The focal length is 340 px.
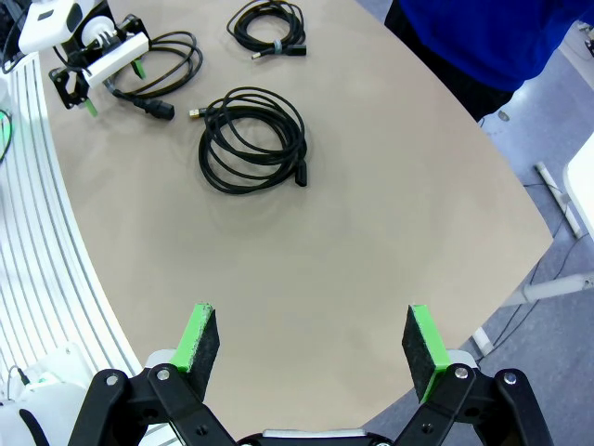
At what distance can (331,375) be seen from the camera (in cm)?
35.6

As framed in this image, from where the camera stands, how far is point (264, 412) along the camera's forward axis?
337 millimetres

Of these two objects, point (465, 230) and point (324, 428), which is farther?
point (465, 230)

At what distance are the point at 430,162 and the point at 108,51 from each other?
0.432 metres

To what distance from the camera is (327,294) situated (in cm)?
38.3

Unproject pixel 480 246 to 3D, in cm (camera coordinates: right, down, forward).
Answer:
(25.2, 2.7, 42.1)

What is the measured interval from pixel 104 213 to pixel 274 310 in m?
0.251

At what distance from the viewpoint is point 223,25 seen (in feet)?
1.626

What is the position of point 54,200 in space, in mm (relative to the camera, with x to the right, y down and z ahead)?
(-379, -42, 417)

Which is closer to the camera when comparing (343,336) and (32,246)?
(343,336)

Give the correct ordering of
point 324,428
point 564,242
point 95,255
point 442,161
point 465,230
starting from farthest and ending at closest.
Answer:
1. point 564,242
2. point 442,161
3. point 465,230
4. point 95,255
5. point 324,428

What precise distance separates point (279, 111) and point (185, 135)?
13.3cm

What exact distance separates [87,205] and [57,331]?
0.266 metres

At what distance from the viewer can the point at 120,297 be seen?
0.356 m

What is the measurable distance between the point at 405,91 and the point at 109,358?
0.647m

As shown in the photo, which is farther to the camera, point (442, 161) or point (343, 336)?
point (442, 161)

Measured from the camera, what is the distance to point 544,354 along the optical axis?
4.130 feet

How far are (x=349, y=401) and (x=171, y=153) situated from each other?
382mm

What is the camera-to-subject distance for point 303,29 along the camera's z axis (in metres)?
0.492

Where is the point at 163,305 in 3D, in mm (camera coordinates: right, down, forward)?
(-158, 90, 360)

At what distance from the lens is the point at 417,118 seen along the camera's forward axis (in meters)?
0.471

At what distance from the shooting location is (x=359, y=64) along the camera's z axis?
493 mm

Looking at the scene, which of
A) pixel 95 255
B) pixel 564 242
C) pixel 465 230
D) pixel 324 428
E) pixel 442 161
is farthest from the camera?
pixel 564 242
